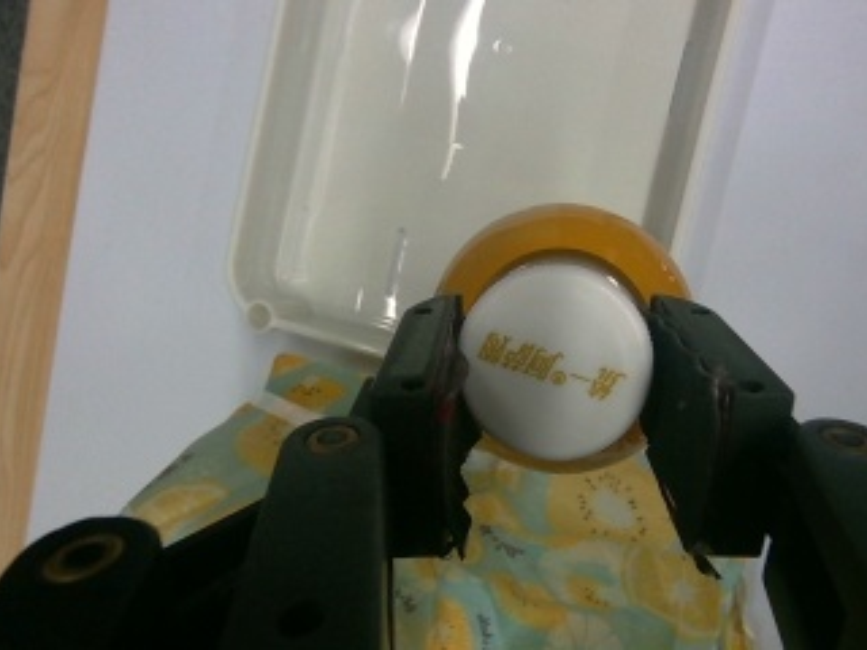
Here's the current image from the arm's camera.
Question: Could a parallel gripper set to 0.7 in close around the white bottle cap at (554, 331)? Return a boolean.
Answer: false

